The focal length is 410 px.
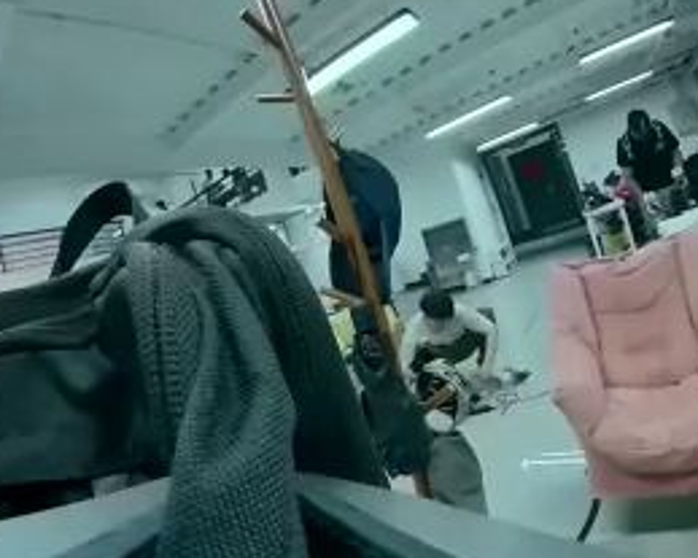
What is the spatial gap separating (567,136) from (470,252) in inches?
91.73

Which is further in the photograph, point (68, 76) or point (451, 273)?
point (451, 273)

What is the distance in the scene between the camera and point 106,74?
2339mm

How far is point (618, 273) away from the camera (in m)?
1.497

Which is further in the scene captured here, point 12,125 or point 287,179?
point 287,179

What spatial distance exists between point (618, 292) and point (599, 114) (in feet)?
17.453

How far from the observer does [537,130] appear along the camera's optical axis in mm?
5584

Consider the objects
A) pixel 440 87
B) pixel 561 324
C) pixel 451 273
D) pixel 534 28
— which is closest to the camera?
pixel 561 324

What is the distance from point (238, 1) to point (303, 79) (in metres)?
2.168

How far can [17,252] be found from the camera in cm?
357.4

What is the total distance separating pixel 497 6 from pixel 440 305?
2.854 metres

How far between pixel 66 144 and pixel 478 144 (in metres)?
5.187

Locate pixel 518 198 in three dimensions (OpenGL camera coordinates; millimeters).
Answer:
(2446, 1138, -5761)

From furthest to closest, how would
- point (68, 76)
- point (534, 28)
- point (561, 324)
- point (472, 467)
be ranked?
point (534, 28)
point (68, 76)
point (561, 324)
point (472, 467)

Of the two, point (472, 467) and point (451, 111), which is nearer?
point (472, 467)

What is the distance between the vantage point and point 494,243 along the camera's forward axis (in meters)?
5.772

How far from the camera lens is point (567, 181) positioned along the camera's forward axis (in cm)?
566.9

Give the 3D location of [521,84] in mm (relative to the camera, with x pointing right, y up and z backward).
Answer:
(2333, 2507, -5049)

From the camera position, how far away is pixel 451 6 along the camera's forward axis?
3.156m

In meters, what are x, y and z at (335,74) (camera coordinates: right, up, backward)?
(-0.062, 1.589, -2.988)

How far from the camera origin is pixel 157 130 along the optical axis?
3477 mm

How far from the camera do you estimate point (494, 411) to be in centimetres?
245.5

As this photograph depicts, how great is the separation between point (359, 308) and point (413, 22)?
8.697 feet
